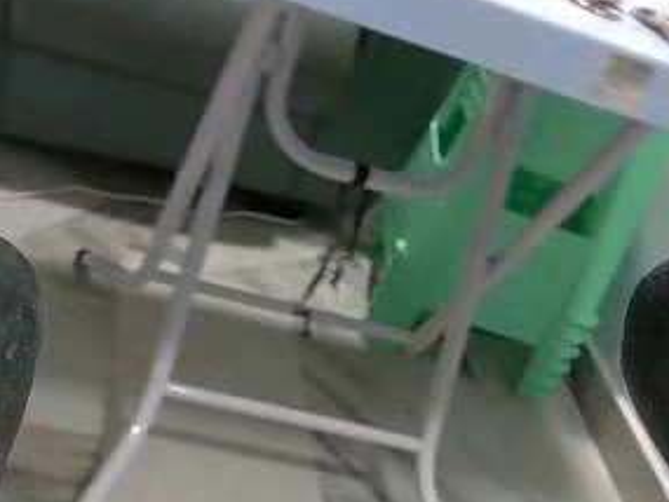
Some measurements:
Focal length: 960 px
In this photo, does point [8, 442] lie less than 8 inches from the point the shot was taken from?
yes
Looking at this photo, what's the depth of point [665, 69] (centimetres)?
about 62.8 centimetres
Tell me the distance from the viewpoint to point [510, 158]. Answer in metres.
about 1.135 metres
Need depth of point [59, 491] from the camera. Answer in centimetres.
about 107.5 centimetres
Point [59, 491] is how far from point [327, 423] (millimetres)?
about 315 millimetres
